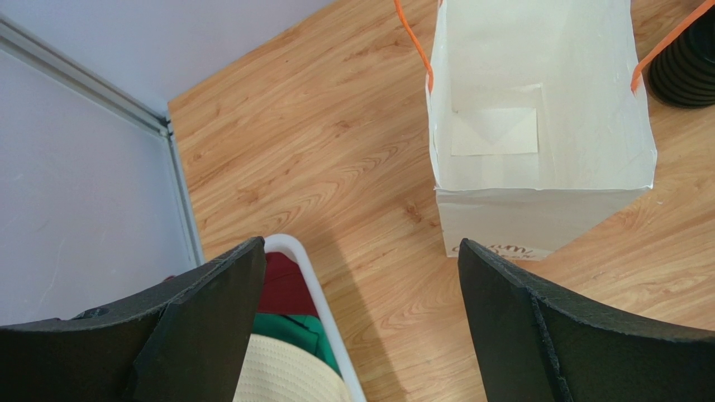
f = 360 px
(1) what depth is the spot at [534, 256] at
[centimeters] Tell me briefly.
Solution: From the viewpoint of this photo, the spot at [534, 256] is 40.3 cm away.
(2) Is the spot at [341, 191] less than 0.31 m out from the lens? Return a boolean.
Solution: false
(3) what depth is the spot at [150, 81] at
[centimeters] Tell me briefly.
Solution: The spot at [150, 81] lies at roughly 64.2 cm from the camera.
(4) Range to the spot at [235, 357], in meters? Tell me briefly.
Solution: The distance from the camera to the spot at [235, 357] is 0.115 m.
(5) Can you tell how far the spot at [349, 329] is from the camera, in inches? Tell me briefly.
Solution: The spot at [349, 329] sits 18.7 in from the camera.
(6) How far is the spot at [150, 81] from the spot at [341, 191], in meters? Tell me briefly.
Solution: The spot at [150, 81] and the spot at [341, 191] are 0.415 m apart.
